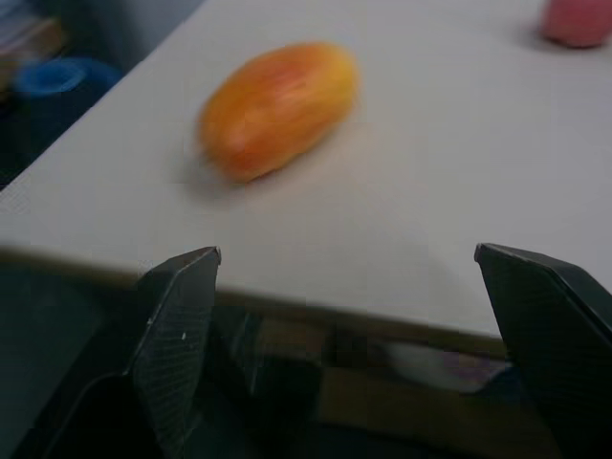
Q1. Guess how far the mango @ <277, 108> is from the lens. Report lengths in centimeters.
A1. Approximately 18.4 cm.

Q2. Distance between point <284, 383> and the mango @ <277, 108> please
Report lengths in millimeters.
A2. Roughly 749 mm.

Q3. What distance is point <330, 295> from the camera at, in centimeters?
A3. Somewhere near 16.3 cm.

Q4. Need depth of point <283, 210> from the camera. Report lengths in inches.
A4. 7.6 in from the camera.

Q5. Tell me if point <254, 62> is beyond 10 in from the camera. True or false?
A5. false

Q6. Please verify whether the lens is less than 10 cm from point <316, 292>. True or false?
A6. false

